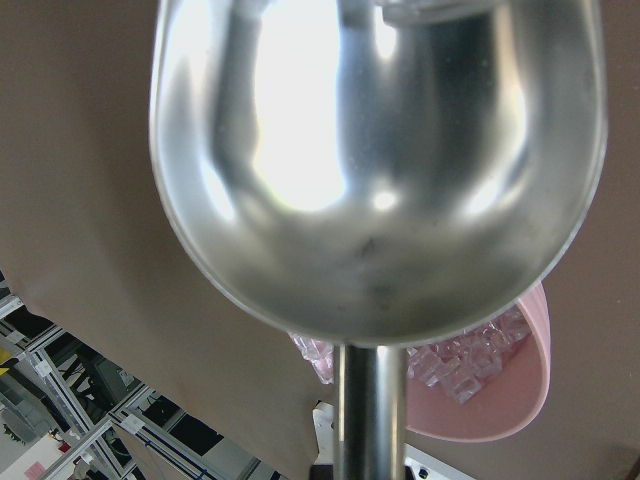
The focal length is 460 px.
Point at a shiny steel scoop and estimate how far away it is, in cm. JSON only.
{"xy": [376, 167], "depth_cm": 15.1}
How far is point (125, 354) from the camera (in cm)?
99.9
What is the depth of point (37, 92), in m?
0.591
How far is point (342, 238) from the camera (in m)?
0.147
